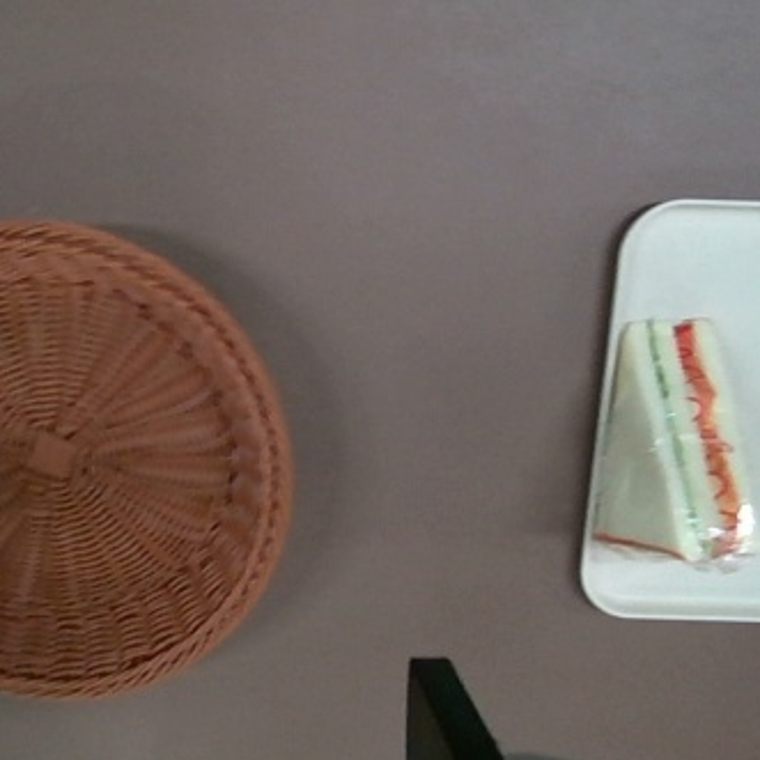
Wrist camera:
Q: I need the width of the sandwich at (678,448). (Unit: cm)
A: 7.6 cm
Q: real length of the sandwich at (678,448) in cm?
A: 14.1 cm
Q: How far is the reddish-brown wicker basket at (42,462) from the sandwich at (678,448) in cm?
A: 38.4 cm
